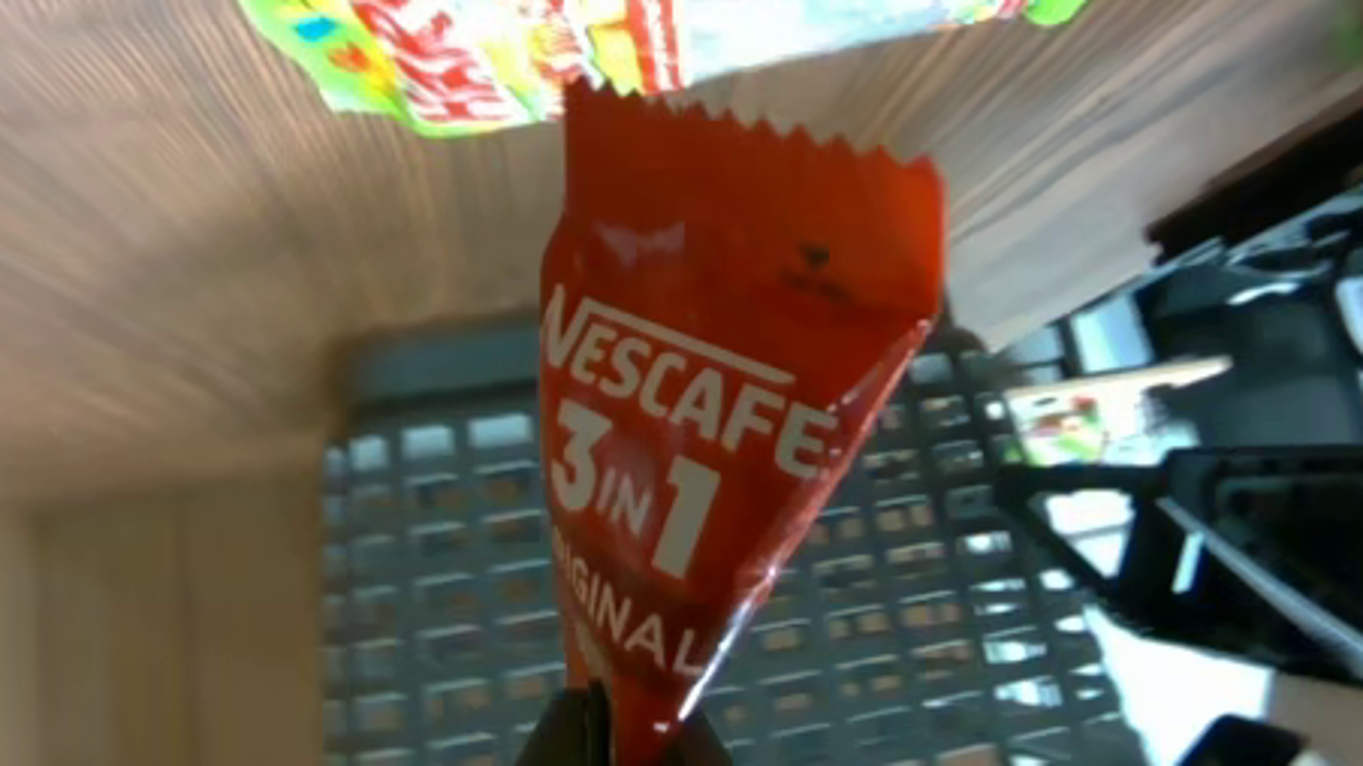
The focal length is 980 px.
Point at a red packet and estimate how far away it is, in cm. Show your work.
Pixel: (746, 242)
Edge pixels: (677, 725), (764, 129)
Size in pixels = sqrt((764 - 677)**2 + (725 - 129)**2) = 602 px
True size ~ 4.9 cm
Depth = focal length * true size / size in pixels = 980 * 4.9 / 602 = 8.0 cm
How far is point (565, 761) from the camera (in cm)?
7.4
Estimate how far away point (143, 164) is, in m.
0.263
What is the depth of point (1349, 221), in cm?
40.9
